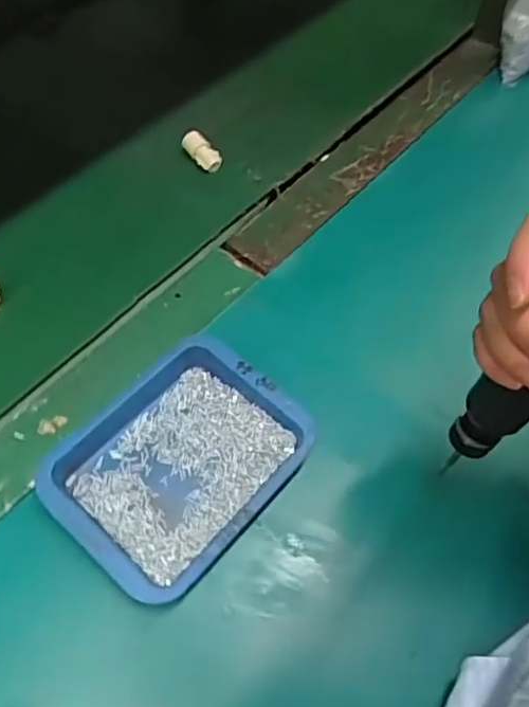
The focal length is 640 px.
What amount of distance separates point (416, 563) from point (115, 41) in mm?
893

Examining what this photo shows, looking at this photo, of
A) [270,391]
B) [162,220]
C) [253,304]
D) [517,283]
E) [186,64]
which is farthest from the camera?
[186,64]

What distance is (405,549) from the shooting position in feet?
1.482

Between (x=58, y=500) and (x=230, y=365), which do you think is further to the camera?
(x=230, y=365)

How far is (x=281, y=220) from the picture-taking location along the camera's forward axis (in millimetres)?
550

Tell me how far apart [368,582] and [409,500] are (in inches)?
2.49

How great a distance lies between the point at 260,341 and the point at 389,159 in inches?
9.25

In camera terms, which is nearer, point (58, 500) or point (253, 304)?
point (58, 500)

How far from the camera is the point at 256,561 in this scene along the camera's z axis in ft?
1.337

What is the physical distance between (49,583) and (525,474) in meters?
0.322

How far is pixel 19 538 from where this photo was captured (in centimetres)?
40.2

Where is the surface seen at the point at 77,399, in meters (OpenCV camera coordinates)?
(-0.133, 0.033, 0.453)

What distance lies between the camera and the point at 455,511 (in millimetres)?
452

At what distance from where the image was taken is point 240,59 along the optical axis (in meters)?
1.106

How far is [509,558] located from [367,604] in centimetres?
10.0

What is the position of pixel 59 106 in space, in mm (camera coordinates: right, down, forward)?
(-251, -303, 764)

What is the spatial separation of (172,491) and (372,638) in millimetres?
167

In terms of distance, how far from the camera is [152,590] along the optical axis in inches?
14.79

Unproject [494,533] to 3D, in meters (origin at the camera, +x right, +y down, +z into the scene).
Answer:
(0.156, 0.122, 0.445)

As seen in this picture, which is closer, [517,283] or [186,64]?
[517,283]

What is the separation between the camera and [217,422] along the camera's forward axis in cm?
44.2

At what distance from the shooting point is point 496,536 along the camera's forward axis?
444 millimetres

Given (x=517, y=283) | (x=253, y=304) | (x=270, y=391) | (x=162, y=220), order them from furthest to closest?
(x=162, y=220)
(x=253, y=304)
(x=270, y=391)
(x=517, y=283)
